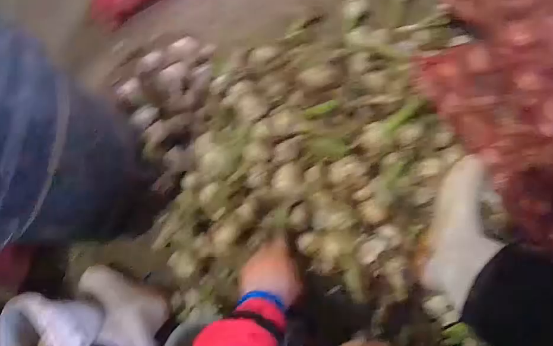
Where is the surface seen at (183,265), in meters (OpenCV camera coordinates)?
(-0.195, 0.179, 0.714)

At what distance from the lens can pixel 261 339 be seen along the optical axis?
0.385m

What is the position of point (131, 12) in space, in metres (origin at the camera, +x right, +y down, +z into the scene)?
(-0.456, -0.447, 0.949)

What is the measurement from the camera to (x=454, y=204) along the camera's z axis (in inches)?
21.36

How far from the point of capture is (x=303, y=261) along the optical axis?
599 mm

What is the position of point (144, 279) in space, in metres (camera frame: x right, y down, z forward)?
(-0.304, 0.225, 0.759)

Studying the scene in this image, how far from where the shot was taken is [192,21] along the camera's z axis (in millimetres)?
863

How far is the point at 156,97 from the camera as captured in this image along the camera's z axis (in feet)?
2.660

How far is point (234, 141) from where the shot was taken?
679mm

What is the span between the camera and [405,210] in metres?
0.626

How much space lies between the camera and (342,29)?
0.733 metres

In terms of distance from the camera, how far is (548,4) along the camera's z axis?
353mm
